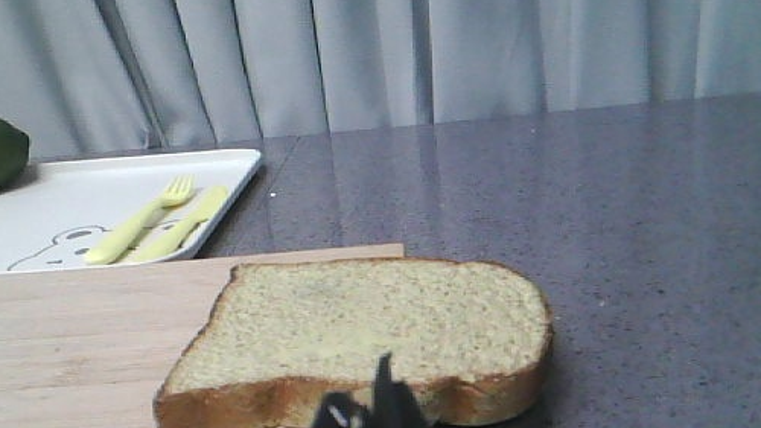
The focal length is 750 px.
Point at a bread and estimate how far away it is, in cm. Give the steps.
Location: (292, 334)
Endpoints: (183, 353), (551, 335)
Size in pixels = √((551 - 183)² + (353 - 335)²) = 368 px
True size ≈ 14.0 cm
Depth = focal length × true size / size in pixels = 750 × 14.0 / 368 = 28.5 cm
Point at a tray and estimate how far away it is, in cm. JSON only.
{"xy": [35, 227], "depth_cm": 56.2}
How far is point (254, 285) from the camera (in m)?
0.344
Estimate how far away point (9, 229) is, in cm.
56.4
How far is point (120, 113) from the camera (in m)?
0.776
